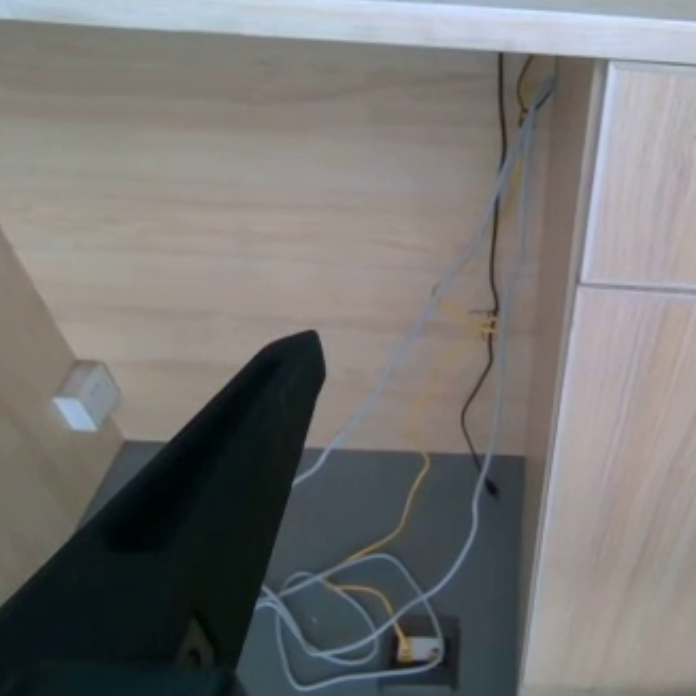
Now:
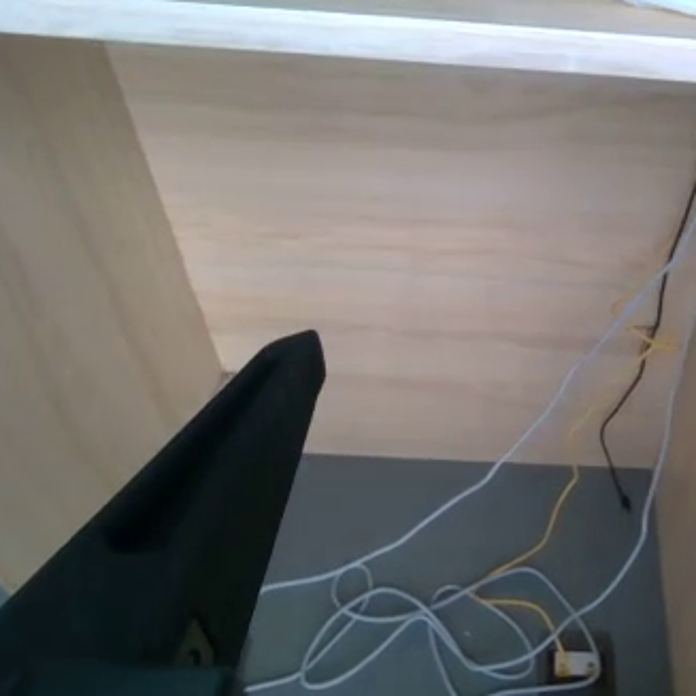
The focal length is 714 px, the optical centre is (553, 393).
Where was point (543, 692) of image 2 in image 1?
[382, 677]
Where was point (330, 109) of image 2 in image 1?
[123, 92]
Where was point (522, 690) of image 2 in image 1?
[361, 675]
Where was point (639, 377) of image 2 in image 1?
[491, 362]
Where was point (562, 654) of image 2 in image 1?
[404, 639]
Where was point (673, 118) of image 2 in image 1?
[466, 96]
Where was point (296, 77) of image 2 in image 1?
[82, 60]
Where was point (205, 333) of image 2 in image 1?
[50, 322]
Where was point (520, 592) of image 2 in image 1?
[370, 578]
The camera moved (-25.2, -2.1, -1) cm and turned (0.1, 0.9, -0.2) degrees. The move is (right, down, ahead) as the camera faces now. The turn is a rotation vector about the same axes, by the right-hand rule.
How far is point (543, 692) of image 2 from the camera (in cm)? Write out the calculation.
Match in image 1: (382, 677)
Lens distortion: small
With the camera's turn undone = (382, 677) rotated by (-0.1, -0.9, 0.2) degrees = (369, 679)
Disparity in x = 369 - 543 = -174 px
Pixels from centre = 369 - 553 = -184 px
Depth = (focal length * move right - pixels from centre * move ahead) / disparity = (714 * (-25.2) - (-184) * (-1)) / (-174) = (-17992.8 - 184) / (-174) = -18176.8 / (-174) = 104.5 cm
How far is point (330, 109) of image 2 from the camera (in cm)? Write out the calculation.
Match in image 1: (123, 92)
Lens distortion: too large to triangulate
Depth by eye ≈ 81.3 cm
